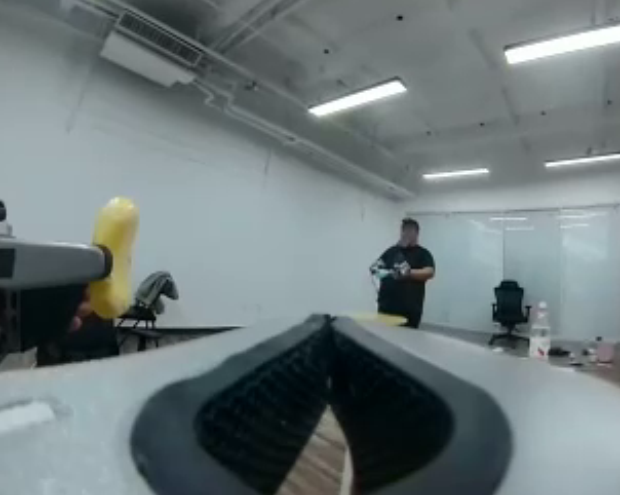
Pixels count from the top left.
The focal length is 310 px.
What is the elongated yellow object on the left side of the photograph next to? The yellow object is next to the tip of a grey, arm-like device.
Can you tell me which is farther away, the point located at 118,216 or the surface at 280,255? In this photo, of the point located at 118,216 and the surface at 280,255, the more distant one is the surface at 280,255.
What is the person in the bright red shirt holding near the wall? The person's shirt is black rather than bright red, and the item in the person's hands cannot be identified clearly.
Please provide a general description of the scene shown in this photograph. The photograph shows an indoor room with pale walls and an exposed ceiling, viewed from behind a gripper in the foreground. A person stands in the background, and a few pieces of furniture and assorted small items are visible around the room.
